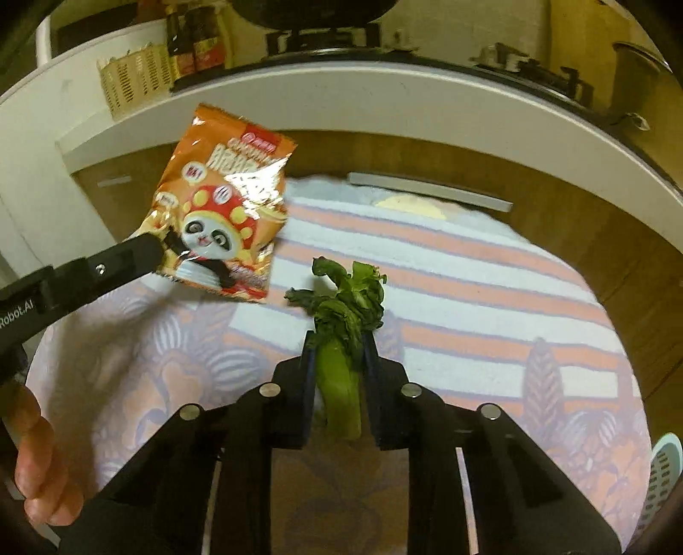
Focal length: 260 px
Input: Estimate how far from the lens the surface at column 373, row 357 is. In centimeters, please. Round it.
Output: 10
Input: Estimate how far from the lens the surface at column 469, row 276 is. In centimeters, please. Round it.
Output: 16
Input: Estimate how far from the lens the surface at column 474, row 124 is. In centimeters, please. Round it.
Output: 14
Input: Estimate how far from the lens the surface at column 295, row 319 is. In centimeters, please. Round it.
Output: 14
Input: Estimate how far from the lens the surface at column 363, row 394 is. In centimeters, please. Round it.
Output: 11
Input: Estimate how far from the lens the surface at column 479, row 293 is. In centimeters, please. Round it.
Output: 15
